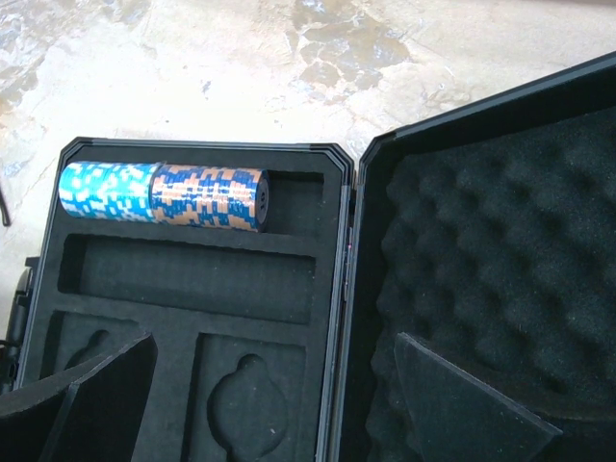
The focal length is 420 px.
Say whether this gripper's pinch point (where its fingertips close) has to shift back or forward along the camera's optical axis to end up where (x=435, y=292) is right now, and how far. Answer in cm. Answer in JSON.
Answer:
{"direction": "forward", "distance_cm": 6.9}

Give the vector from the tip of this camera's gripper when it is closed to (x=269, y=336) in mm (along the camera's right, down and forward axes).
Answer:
(-11, 24, 97)

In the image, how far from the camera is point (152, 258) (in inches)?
11.20

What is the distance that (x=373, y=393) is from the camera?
9.07 inches

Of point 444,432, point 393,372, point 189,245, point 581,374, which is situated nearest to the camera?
point 444,432

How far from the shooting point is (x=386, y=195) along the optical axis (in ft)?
0.80

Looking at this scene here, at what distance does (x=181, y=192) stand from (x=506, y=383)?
20.5 centimetres

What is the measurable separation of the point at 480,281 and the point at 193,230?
16.5cm

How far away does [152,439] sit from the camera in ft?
0.79

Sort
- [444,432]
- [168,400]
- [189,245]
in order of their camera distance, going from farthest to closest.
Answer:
[189,245] > [168,400] > [444,432]

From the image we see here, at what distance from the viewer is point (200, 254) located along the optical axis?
279mm

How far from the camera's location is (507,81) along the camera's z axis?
299 mm

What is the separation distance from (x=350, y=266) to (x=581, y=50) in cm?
22.3

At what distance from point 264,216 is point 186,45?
0.604ft

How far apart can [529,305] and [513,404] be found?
0.364 feet

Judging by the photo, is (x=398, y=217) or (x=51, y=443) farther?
(x=398, y=217)

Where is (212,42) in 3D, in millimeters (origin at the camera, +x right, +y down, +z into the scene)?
(-80, -156, 343)

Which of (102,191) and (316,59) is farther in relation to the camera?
(316,59)

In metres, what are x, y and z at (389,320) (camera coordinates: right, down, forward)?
(0.044, 0.049, 0.232)

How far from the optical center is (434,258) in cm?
21.7

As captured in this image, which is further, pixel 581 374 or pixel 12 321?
pixel 12 321

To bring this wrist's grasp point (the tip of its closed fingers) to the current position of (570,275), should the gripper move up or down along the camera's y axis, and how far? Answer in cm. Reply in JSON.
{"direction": "up", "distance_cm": 2.1}

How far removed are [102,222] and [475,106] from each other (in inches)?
9.15

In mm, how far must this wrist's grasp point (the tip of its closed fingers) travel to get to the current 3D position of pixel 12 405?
85

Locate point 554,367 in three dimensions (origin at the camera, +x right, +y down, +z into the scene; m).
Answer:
(0.093, 0.052, 0.163)

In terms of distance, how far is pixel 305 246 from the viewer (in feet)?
0.82

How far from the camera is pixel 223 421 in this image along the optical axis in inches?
10.06
